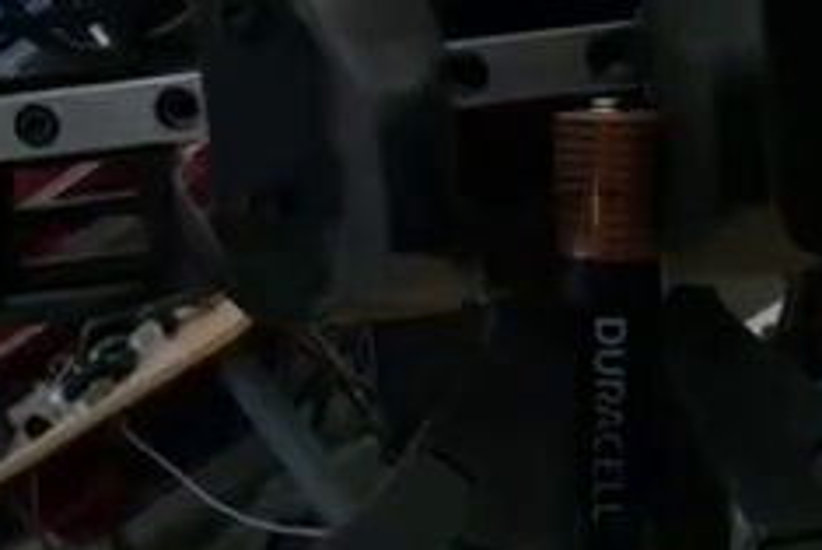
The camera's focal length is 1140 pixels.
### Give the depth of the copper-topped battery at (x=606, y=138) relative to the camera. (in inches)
3.9 inches

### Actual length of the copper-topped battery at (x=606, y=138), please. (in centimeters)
1.4 centimeters

